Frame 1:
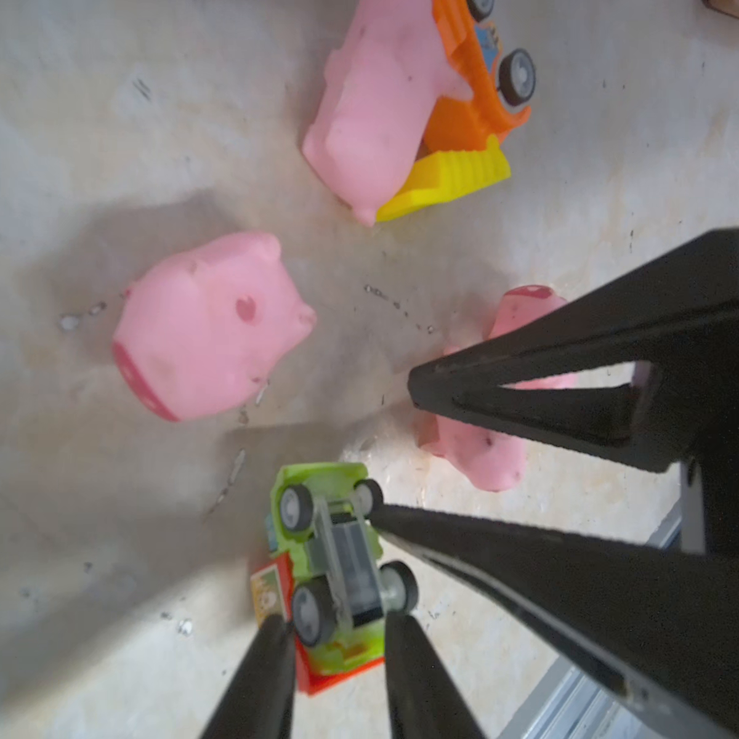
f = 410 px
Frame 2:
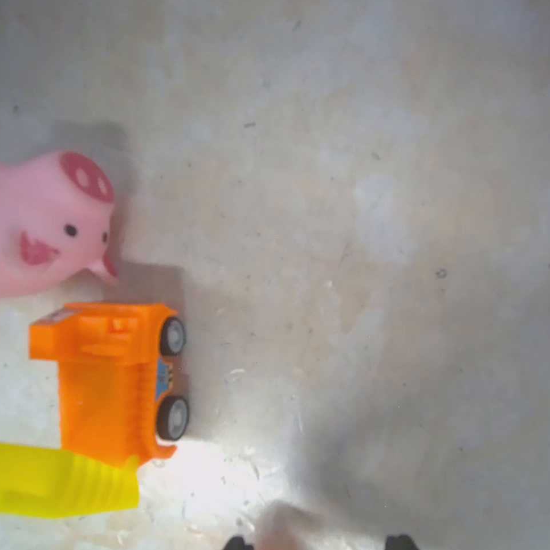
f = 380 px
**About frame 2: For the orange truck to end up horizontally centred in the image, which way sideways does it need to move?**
Right.

